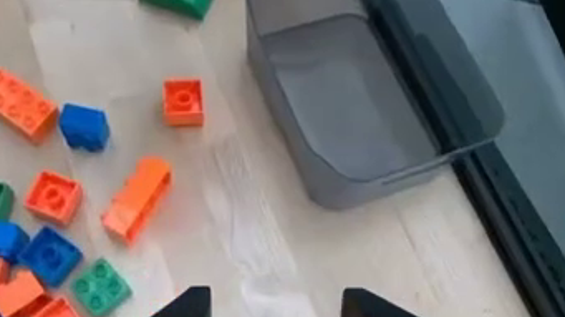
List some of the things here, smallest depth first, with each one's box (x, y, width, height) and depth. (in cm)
blue toy brick: [20, 227, 63, 60], 39.1 cm
orange toy brick: [101, 158, 71, 86], 39.3 cm
orange toy brick: [25, 171, 58, 55], 40.0 cm
blue toy brick: [60, 105, 49, 48], 41.2 cm
orange toy brick: [164, 80, 40, 46], 44.0 cm

